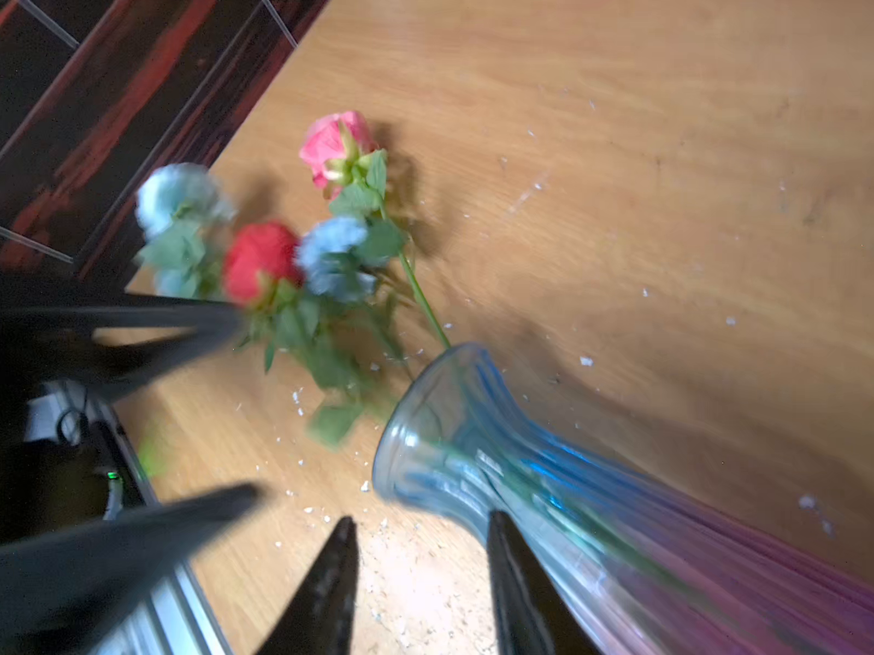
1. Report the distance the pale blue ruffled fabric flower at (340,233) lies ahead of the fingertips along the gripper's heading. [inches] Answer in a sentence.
The forward distance from the fingertips along the gripper's pointing direction to the pale blue ruffled fabric flower at (340,233) is 8.6 in.
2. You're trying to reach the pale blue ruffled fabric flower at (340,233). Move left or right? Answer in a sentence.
The side of the gripper that the pale blue ruffled fabric flower at (340,233) is on is the left.
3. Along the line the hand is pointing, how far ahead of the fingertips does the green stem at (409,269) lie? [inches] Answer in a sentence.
In the gripper's forward direction, the gap from the tips to the green stem at (409,269) measures 9.6 in.
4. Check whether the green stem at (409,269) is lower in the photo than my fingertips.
No.
